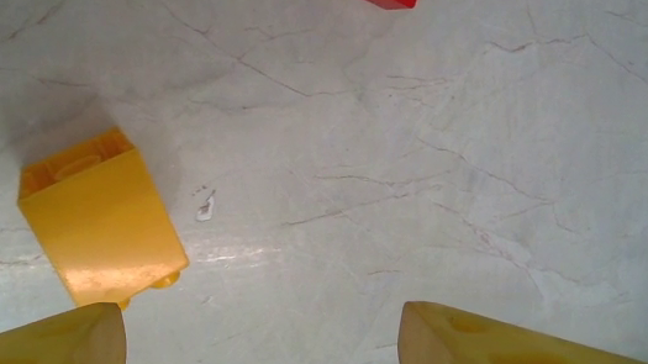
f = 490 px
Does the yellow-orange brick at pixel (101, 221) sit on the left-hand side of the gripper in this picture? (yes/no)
Yes
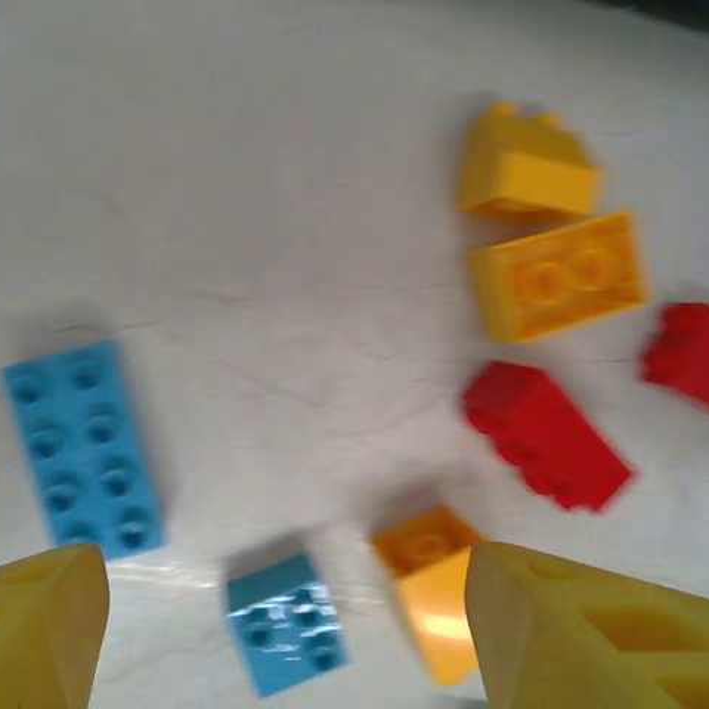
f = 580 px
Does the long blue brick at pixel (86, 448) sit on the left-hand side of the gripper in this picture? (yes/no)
Yes
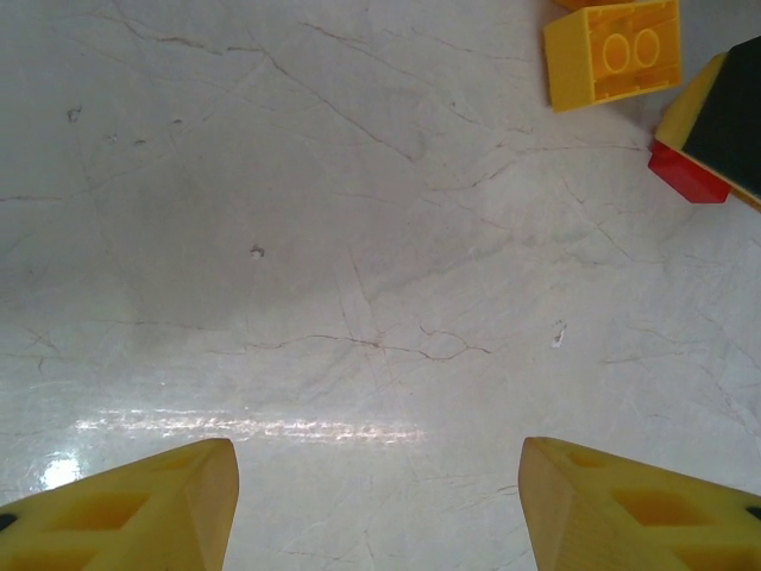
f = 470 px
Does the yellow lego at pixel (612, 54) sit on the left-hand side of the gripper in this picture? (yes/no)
No
